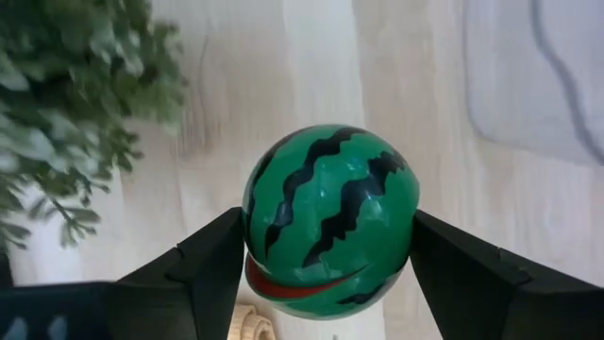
How wide is the green ball, so I know how far to open the claw?
5.4 cm

What's the z-distance of the green ball from the camera?
8.7 cm

